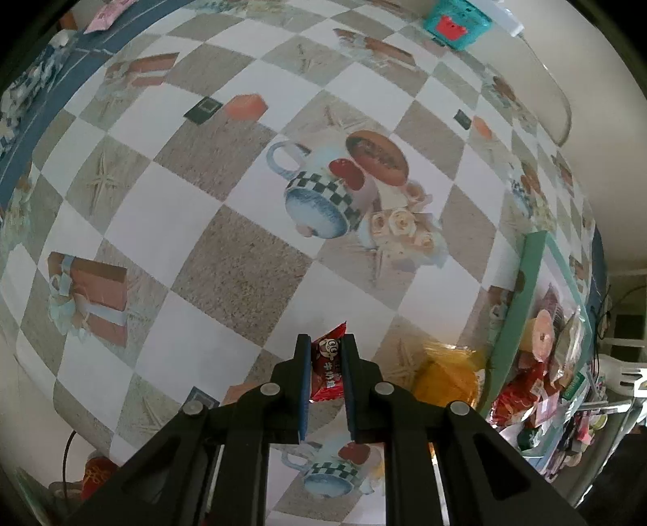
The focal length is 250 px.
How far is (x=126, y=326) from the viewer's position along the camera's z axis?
0.119 metres

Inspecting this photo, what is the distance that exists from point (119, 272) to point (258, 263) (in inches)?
3.76

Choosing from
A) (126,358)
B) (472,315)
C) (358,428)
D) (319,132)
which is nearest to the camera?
(358,428)

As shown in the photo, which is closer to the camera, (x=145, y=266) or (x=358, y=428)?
(x=358, y=428)

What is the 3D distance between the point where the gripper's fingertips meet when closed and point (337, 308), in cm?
2.9

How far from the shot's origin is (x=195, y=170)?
0.439 ft

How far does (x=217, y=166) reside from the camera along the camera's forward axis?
137mm

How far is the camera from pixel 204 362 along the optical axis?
0.131 metres

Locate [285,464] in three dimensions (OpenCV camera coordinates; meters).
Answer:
(-0.026, 0.132, 0.138)

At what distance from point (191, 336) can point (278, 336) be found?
5.4 cm

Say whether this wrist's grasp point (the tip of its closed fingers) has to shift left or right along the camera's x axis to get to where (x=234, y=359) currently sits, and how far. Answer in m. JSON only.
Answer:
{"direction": "left", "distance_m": 0.052}

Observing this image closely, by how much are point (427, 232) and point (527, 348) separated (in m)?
0.146

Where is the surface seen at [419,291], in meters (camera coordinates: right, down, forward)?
(0.069, 0.010, 0.167)

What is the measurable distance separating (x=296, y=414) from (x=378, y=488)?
171 millimetres

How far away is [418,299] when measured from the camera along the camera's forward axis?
0.167m

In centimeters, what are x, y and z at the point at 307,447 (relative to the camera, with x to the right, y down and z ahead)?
(-1.0, 11.7, 14.3)

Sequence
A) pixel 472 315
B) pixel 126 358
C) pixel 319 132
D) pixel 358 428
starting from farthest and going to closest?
1. pixel 472 315
2. pixel 319 132
3. pixel 126 358
4. pixel 358 428

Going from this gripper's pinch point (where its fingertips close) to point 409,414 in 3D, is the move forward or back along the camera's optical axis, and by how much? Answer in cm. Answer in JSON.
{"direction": "back", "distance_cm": 6.7}

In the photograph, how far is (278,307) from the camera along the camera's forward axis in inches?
5.67

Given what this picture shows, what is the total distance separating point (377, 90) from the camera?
6.60 inches

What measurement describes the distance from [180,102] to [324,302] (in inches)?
7.24

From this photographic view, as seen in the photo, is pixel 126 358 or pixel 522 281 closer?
pixel 126 358

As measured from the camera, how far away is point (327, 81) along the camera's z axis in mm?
157

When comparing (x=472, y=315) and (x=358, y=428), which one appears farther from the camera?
(x=472, y=315)

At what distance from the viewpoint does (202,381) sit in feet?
0.426

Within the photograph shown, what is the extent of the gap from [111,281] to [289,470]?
17.7 centimetres

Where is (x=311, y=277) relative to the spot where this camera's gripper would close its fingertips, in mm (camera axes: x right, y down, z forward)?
(-6, -35, 19)
